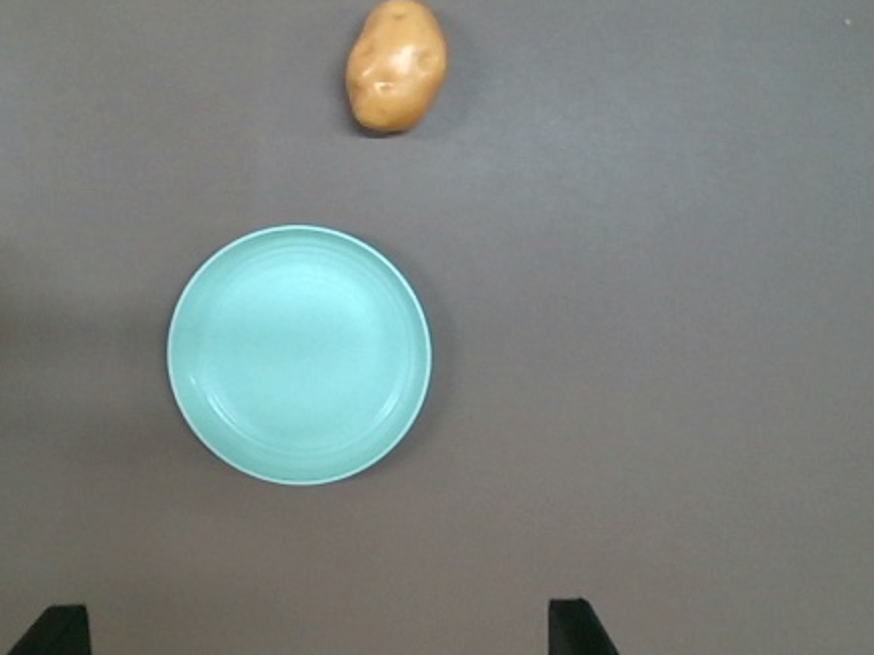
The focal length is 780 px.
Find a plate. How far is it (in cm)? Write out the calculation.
Location: (298, 342)
Edge pixels: (206, 263), (391, 447)
Apparent size = √((391 - 206)² + (447 - 263)²) = 261 px
Actual size ≈ 19.7 cm
Depth = focal length · actual size / apparent size = 780 · 19.7 / 261 = 58.9 cm
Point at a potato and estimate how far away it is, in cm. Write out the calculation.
Location: (396, 65)
Edge pixels: (365, 128), (426, 7)
Apparent size = √((426 - 365)² + (128 - 7)²) = 136 px
Actual size ≈ 9.1 cm
Depth = focal length · actual size / apparent size = 780 · 9.1 / 136 = 52.2 cm
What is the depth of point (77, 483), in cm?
62.4
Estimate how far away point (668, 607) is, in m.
0.632
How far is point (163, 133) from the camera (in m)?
0.586
